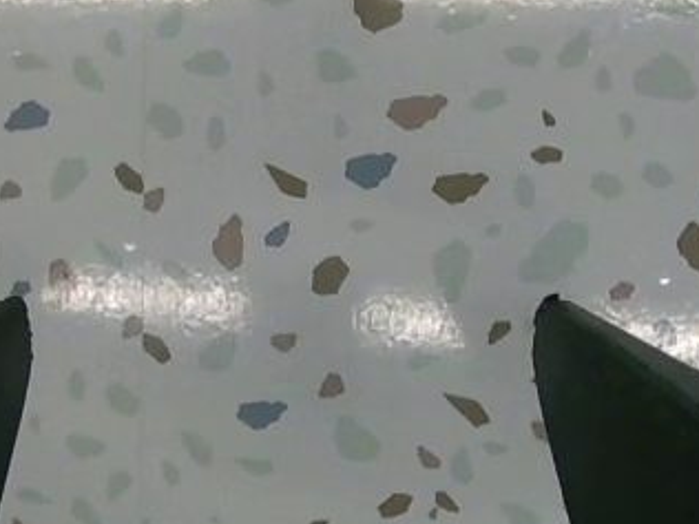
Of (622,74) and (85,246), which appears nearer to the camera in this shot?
(622,74)

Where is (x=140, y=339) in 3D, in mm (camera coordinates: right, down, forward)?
(-82, 30, 337)

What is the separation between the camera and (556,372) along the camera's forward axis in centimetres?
14.3

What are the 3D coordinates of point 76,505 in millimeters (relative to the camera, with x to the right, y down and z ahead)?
(-112, 100, 354)

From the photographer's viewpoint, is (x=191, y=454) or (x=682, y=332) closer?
(x=682, y=332)

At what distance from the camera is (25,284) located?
1.116 ft

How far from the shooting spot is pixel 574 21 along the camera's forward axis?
0.293 meters

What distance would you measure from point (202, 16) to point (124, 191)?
7.2cm

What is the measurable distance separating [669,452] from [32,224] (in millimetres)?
286

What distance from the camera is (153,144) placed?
32.2cm

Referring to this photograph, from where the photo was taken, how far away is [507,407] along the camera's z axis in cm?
32.1

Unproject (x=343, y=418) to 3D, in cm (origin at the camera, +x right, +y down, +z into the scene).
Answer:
(-0.3, 5.9, 33.1)

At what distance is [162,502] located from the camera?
34.8 cm

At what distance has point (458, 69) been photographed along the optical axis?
301mm

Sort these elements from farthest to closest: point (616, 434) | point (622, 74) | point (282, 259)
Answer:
point (282, 259)
point (622, 74)
point (616, 434)

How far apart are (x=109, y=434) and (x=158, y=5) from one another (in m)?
0.169

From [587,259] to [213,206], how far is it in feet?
0.444

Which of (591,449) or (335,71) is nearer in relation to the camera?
(591,449)

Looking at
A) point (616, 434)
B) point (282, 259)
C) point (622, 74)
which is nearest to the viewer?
point (616, 434)

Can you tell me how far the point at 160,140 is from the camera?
0.321m

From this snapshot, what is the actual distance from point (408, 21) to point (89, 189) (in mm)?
136

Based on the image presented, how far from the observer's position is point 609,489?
0.120 meters

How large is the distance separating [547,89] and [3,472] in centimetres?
22.4
